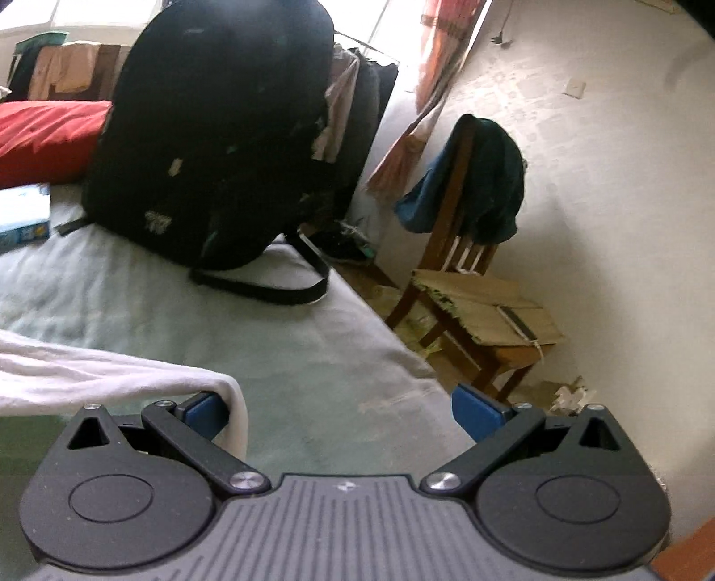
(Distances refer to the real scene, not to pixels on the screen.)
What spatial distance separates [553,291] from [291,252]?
0.976 m

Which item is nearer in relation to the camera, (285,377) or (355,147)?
(285,377)

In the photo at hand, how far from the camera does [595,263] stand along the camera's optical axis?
0.895 meters

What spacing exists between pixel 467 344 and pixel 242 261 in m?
0.579

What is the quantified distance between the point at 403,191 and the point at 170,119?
1.533m

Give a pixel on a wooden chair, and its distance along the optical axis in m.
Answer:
(469,286), 0.967 m

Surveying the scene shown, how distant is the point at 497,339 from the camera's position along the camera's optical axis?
30.31 inches

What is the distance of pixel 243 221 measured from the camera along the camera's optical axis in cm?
40.4

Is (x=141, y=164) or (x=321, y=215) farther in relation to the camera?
(x=321, y=215)

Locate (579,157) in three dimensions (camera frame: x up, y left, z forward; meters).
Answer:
(0.540, -0.845, 0.895)

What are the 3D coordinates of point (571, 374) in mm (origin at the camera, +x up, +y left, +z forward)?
(-242, -806, 976)

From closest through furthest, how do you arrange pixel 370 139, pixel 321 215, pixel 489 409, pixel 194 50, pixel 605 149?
pixel 489 409 < pixel 194 50 < pixel 605 149 < pixel 370 139 < pixel 321 215

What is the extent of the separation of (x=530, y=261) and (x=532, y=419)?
1.231 metres

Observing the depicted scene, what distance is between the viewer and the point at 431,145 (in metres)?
1.501

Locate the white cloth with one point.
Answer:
(134, 371)

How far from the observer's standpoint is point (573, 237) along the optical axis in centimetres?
95.7

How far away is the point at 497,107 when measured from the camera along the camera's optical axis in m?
1.161

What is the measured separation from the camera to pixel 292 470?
8.90 inches

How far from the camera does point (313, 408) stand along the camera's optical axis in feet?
0.938
